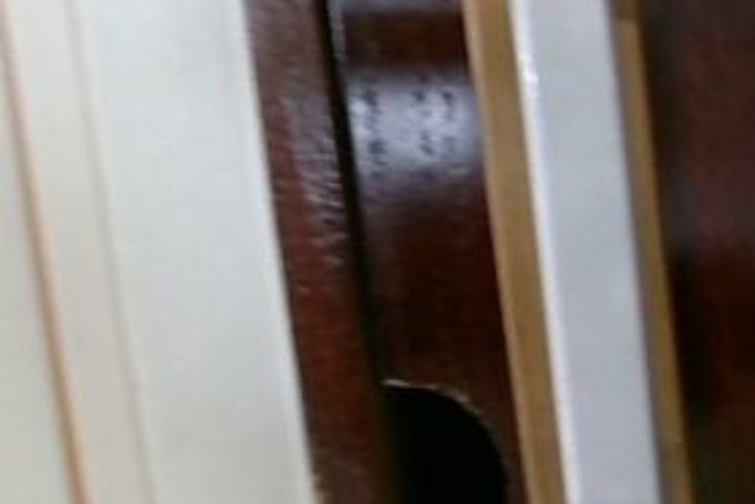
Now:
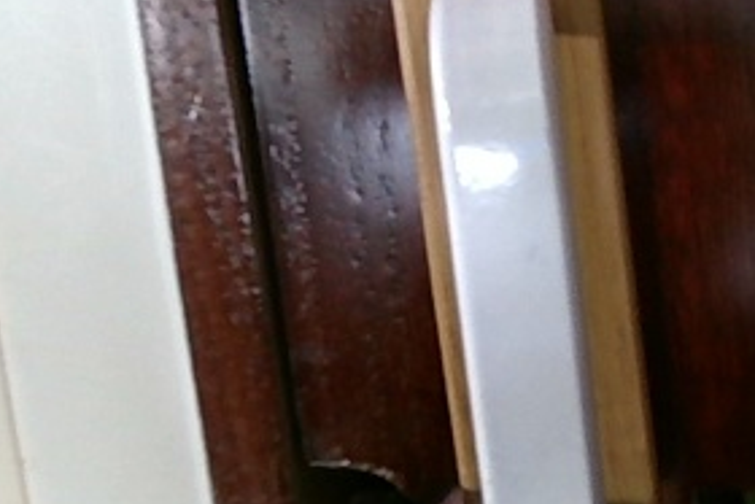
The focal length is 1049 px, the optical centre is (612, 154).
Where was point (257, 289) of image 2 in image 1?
[342, 235]
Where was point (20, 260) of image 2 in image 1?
[134, 210]
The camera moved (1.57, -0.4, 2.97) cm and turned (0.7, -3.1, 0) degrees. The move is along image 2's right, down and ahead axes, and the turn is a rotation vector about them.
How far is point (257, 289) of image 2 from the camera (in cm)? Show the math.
Same point in image 1: (342, 235)
Lens distortion: small
Corrected for the turn = (342, 235) rotated by (-0.7, 3.1, 0) degrees = (402, 247)
Parallax in x = 402 - 257 = 145 px
Pixels from centre = 402 - 612 = -210 px
Depth = (focal length × move right - pixels from centre × move ahead) / parallax = (1049 × 1.57 - (-210) × 2.97) / 145 = (1646.93 - (-623.7)) / 145 = 2270.63 / 145 = 15.7 cm
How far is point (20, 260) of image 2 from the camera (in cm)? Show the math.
Same point in image 1: (134, 210)
Lens distortion: small
Corrected for the turn = (134, 210) rotated by (-0.7, 3.1, 0) degrees = (201, 221)
Parallax in x = 201 - 20 = 181 px
Pixels from centre = 201 - 612 = -411 px
Depth = (focal length × move right - pixels from centre × move ahead) / parallax = (1049 × 1.57 - (-411) × 2.97) / 181 = (1646.93 - (-1220.67)) / 181 = 2867.6 / 181 = 15.8 cm
